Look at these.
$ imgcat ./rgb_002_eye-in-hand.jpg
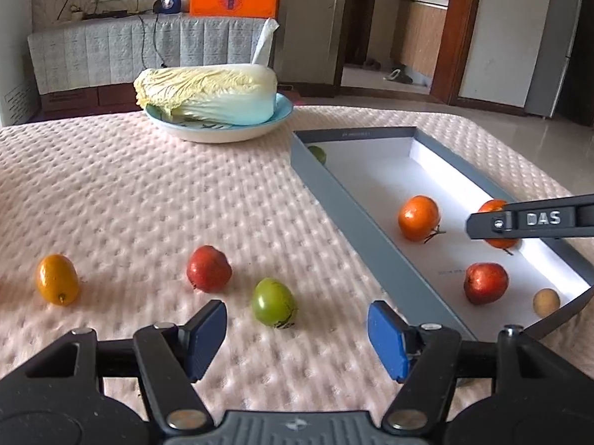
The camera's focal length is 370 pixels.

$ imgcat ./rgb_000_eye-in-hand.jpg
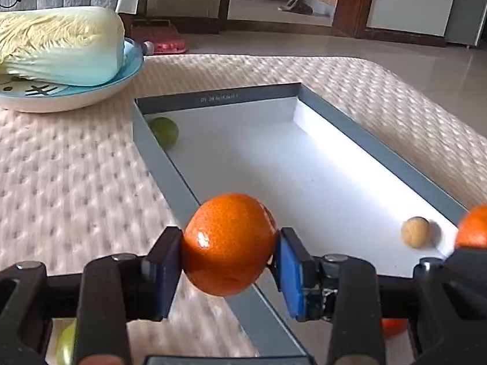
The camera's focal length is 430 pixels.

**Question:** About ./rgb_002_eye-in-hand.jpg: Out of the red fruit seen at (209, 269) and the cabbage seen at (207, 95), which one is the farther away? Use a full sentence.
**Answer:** Of the pair the red fruit seen at (209, 269) and the cabbage seen at (207, 95), the one farther out is the cabbage.

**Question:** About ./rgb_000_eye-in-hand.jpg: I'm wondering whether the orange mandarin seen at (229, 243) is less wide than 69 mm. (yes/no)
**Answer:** yes

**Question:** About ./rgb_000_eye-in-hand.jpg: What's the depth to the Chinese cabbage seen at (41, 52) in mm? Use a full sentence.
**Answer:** The Chinese cabbage seen at (41, 52) has a depth from the camera of 401 mm.

